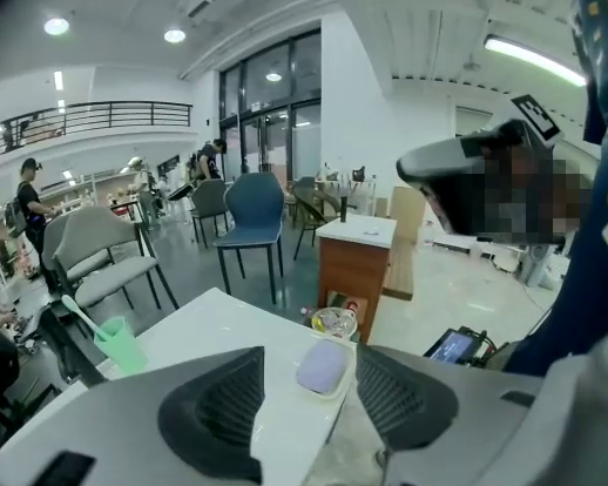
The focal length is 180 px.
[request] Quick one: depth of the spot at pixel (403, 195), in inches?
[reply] 112.9 inches
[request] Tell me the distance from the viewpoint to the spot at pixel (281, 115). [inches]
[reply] 150.3 inches
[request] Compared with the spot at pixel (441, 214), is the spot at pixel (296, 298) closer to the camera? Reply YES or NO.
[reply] NO
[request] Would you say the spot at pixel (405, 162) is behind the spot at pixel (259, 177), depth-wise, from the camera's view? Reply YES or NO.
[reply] NO
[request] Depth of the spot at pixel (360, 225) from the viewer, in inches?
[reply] 43.7 inches
